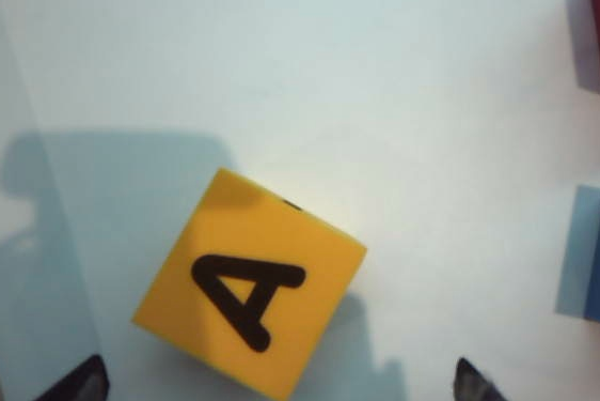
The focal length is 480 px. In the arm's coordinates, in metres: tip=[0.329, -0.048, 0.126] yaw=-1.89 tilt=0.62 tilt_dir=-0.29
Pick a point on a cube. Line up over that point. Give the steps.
Cube: pixel (246, 292)
Spot straight below the gripper: (294, 333)
Gap right in the image ≈ -0.014 m
Gap up in the image ≈ 0.011 m
Image right, in the arm's axes = (cos(yaw), sin(yaw)) = (cos(-1.89), sin(-1.89)) = (-0.314, -0.949)
Image up, in the arm's axes = (-sin(yaw), cos(yaw)) = (0.949, -0.314)
Move = gap right × image right + gap up × image up = -0.014 × (-0.314, -0.949) + 0.011 × (0.949, -0.314) = (0.015, 0.010) m
New position = tip + move = (0.329, -0.048) + (0.015, 0.010) = (0.344, -0.038) m
Length of the move = √(0.015² + 0.010²) = 0.018 m
Lined up before moving (within 0.02 m)? 0.018 < 0.02, so yes
